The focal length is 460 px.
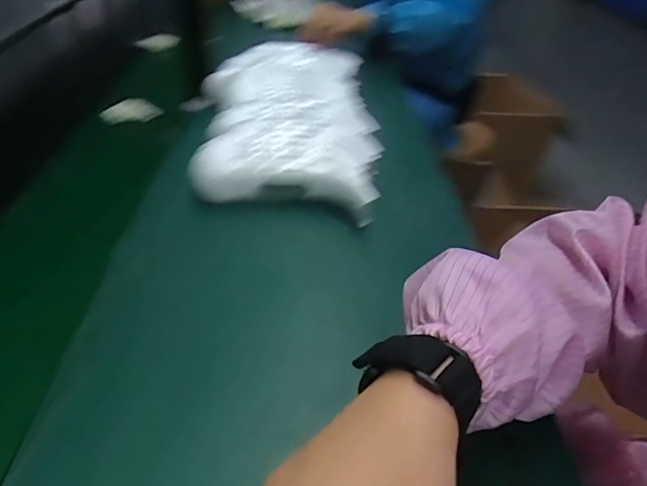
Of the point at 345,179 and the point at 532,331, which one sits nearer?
the point at 532,331

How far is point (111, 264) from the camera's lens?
0.50 metres

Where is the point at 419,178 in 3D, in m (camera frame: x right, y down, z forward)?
(0.251, -0.168, 1.195)

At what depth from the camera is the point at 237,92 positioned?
27.44 inches

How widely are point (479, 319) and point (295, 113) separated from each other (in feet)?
1.55

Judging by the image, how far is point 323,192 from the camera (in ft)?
1.77

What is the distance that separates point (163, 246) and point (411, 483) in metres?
0.39

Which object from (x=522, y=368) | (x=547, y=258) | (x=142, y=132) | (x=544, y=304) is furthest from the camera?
(x=142, y=132)

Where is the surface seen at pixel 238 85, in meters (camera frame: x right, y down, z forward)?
(-0.132, -0.243, 0.703)

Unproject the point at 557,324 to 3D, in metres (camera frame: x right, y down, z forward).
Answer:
(0.125, 0.044, 0.245)

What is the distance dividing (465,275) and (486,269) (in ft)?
0.04

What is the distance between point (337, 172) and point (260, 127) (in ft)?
0.43

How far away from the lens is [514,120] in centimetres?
159.5

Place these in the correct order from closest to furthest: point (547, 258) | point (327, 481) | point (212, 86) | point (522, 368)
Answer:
point (327, 481), point (522, 368), point (547, 258), point (212, 86)

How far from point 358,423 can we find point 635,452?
13.94 inches

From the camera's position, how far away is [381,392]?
0.707 ft

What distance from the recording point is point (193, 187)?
537 mm

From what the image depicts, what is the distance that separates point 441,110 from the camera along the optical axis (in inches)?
53.18

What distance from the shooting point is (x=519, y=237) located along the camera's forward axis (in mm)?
341

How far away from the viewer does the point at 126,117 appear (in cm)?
68.5

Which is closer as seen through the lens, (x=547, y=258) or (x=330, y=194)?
(x=547, y=258)

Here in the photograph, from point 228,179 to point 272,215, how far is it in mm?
66

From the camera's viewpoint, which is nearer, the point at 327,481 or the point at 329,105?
the point at 327,481
